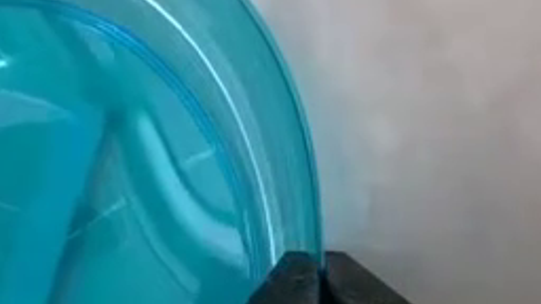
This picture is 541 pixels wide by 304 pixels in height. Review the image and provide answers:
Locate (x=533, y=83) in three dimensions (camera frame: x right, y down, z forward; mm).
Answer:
(45, -12, 120)

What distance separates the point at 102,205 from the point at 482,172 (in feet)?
0.236

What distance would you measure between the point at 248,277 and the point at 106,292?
2.9 cm

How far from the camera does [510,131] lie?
4.70 inches

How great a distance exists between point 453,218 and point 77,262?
0.072 m

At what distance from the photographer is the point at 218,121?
0.131m

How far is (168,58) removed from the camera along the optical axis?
0.441 feet

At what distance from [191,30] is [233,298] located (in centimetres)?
5.2

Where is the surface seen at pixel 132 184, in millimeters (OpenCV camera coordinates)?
(-27, 6, 134)

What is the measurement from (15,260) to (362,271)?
2.91 inches

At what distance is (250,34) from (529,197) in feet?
0.191

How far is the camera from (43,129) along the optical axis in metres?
0.137

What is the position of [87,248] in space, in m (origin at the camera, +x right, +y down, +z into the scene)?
(-0.036, 0.019, 0.134)

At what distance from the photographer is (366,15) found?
0.127m

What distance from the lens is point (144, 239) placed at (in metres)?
0.132

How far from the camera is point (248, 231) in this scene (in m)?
0.128

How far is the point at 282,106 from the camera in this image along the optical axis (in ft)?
0.421

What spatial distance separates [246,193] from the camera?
129mm
